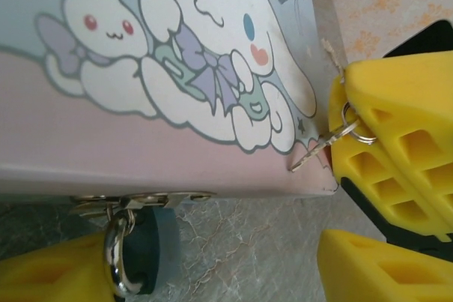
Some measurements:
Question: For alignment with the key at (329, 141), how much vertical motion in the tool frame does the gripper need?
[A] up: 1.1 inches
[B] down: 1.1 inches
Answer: [A]

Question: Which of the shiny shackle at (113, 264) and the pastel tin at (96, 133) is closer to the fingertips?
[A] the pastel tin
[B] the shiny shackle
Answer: [B]

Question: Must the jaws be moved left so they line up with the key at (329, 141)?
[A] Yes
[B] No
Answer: [B]

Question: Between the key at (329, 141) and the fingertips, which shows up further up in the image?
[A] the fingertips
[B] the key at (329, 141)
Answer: [B]

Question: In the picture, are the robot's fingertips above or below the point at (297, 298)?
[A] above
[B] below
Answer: [A]

